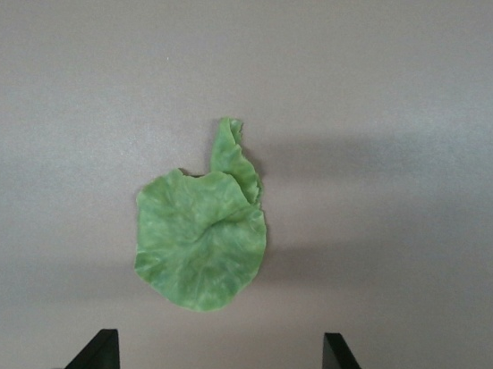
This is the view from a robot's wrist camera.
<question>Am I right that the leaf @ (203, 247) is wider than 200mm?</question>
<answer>no</answer>
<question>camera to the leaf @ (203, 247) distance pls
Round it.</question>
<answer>28cm.</answer>
